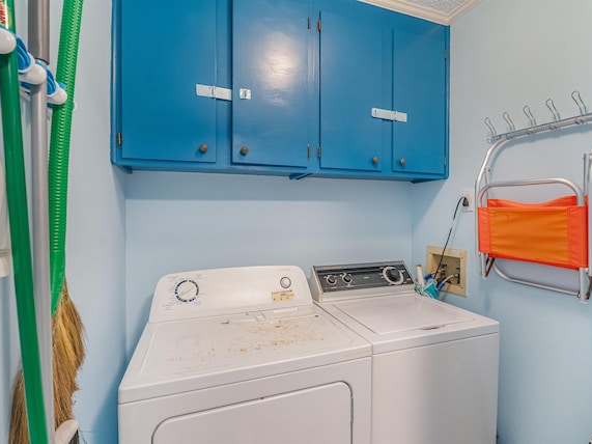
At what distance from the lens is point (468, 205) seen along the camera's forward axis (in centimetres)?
174

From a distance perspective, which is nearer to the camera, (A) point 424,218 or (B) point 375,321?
(B) point 375,321

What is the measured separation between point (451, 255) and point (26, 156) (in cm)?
205

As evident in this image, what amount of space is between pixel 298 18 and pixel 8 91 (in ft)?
4.85

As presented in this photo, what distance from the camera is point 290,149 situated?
58.9 inches

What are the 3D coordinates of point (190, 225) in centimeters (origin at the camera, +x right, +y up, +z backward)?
(-62, -2, -165)

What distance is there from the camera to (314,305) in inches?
62.0

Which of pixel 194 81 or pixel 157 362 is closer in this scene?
pixel 157 362

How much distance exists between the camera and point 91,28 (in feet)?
3.33

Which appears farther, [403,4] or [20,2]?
[403,4]

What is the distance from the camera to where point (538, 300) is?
1.40 metres

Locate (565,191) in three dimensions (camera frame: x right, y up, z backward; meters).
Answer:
(1.20, 0.14, -1.29)

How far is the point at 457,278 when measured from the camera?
1824mm

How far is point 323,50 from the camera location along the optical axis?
156 cm

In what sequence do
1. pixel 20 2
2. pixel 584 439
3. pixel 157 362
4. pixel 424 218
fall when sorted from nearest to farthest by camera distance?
pixel 20 2 < pixel 157 362 < pixel 584 439 < pixel 424 218

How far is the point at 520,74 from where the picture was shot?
4.81ft

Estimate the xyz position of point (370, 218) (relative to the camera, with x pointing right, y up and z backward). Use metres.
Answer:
(0.54, 0.03, -2.08)

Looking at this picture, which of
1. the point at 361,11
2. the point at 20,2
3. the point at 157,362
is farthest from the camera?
the point at 361,11

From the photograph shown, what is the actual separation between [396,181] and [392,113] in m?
0.59

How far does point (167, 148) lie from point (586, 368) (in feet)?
6.73

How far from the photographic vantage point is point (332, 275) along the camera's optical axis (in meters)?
1.73

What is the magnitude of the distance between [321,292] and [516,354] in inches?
40.8

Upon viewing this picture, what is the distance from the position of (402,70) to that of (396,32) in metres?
0.22
